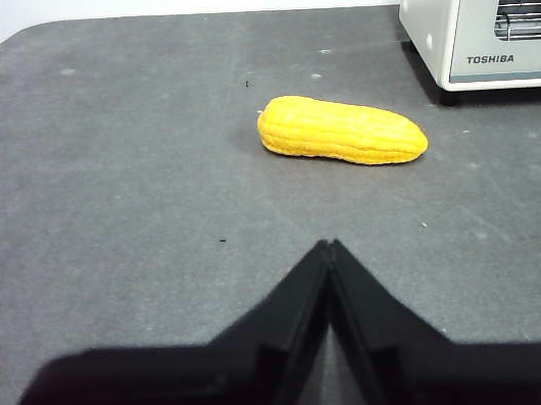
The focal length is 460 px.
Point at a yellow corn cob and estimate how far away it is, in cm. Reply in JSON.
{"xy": [296, 125], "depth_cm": 35.5}
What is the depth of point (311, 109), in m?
0.360
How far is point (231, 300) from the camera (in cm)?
26.0
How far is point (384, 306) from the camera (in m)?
0.090
